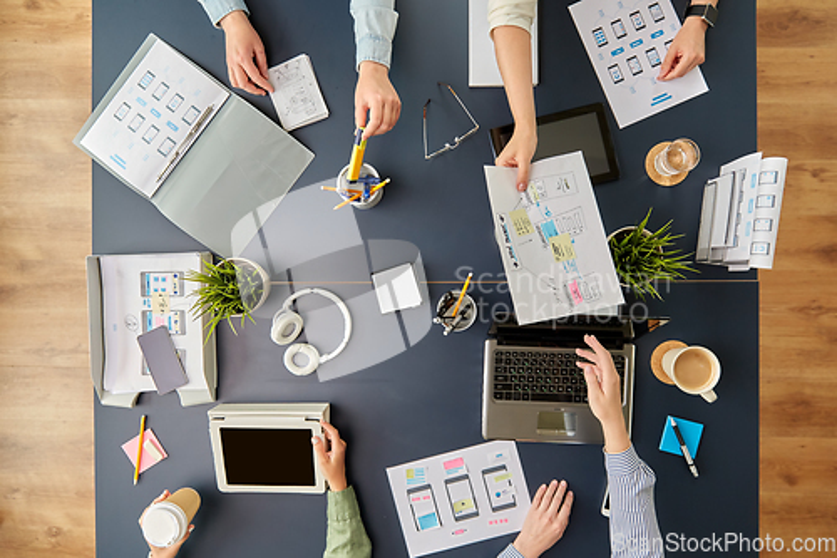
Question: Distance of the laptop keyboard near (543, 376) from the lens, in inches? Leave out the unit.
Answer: 41.2

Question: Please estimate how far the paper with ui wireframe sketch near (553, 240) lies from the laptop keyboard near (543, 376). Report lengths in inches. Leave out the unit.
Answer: 11.0

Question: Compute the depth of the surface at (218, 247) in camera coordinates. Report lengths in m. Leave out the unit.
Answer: 1.106

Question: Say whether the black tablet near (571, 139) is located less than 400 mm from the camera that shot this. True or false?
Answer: false

